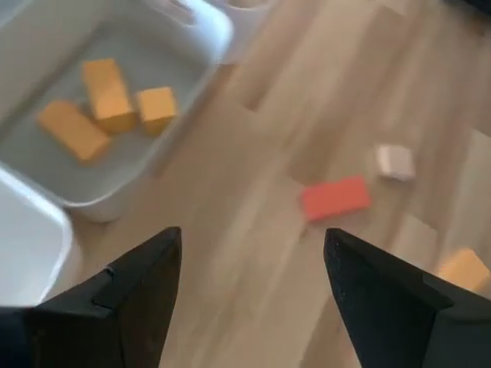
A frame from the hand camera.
What's the minimum gripper opening that fits around the red block at (333, 198)?
Answer:
I'd put it at 1.2 inches.
Is the small pale cube at (393, 154)'s width under 0.7 inches?
Answer:
nope
Please work out how wide the orange-yellow block at (114, 110) is.
Answer:
Looks like 1.3 inches.
How far is the red block at (333, 198) from the orange-yellow block at (114, 110)?
Answer:
Best guess: 8.1 inches.
Longest side of the red block at (333, 198) — how long?
Answer:
Probably 2.5 inches.
The length of the orange-yellow block at (114, 110) is what?
Answer:
Around 2.6 inches, longest side.
